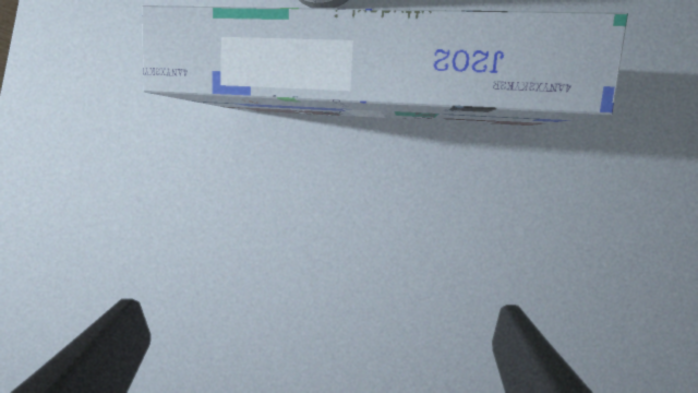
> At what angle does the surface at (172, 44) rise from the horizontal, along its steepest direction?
0°
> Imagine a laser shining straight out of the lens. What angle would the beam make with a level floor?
78°
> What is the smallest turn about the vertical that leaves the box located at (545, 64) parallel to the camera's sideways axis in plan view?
3°
